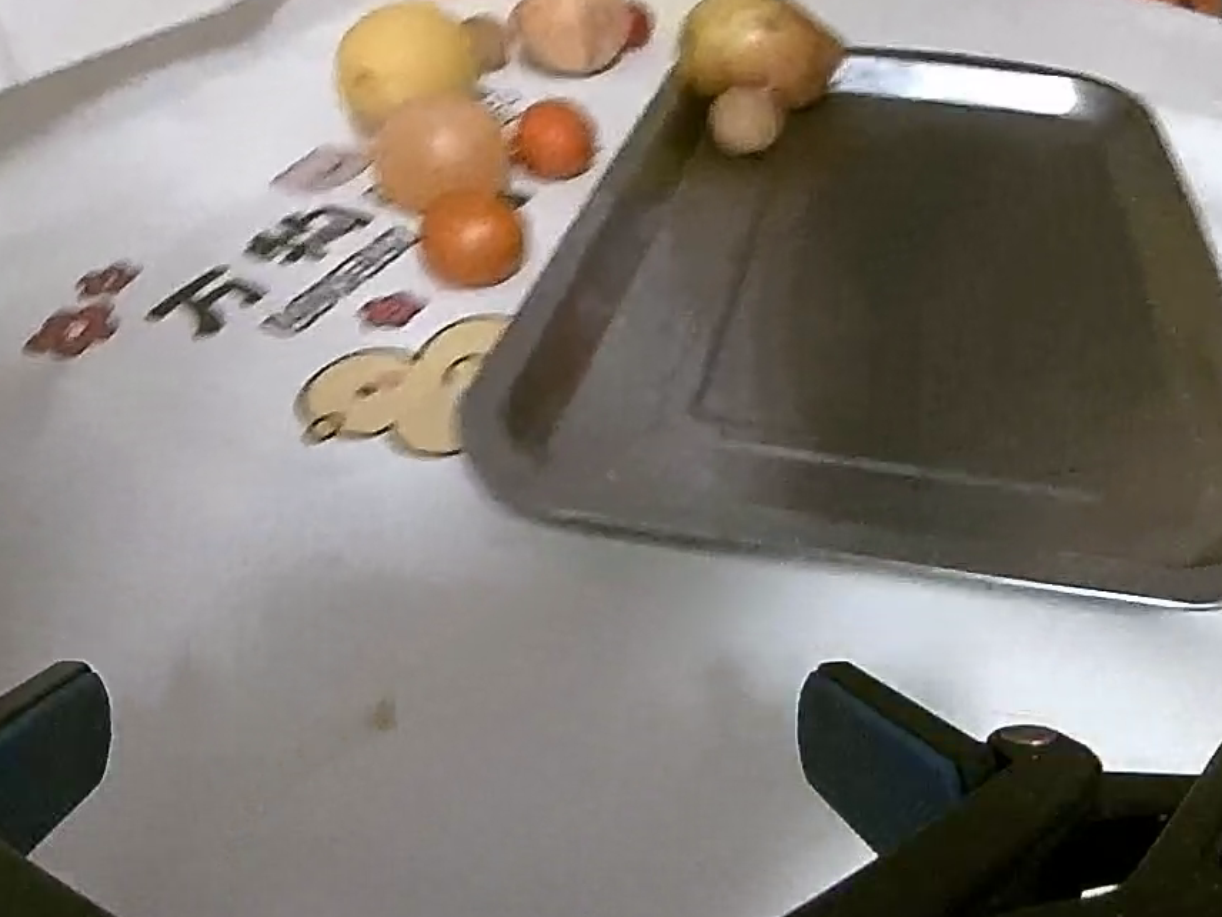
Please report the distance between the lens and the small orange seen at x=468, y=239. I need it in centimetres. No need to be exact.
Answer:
32
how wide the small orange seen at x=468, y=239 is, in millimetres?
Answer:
31
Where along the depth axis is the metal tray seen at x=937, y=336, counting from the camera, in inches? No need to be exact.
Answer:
11
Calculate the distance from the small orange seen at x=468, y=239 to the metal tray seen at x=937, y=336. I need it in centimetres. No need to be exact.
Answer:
14
